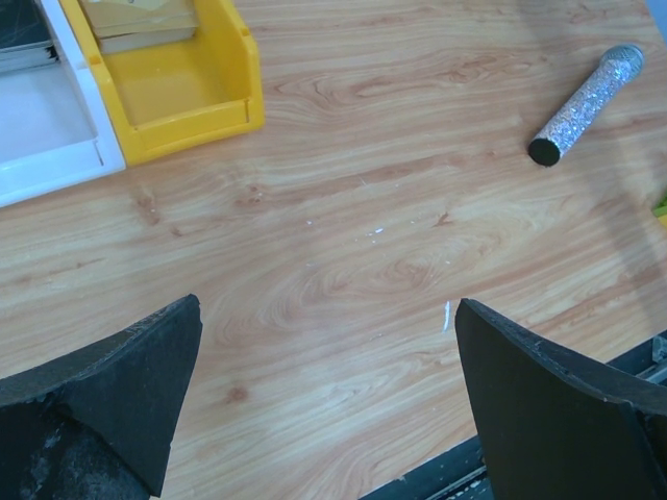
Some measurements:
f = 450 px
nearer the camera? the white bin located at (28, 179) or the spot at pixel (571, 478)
spot at pixel (571, 478)
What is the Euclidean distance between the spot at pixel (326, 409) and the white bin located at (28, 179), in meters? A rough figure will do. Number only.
0.29
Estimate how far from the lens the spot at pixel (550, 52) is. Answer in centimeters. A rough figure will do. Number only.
59
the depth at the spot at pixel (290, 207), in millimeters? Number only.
414
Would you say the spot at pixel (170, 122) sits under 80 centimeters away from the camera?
Yes.
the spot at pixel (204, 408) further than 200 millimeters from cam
Yes.
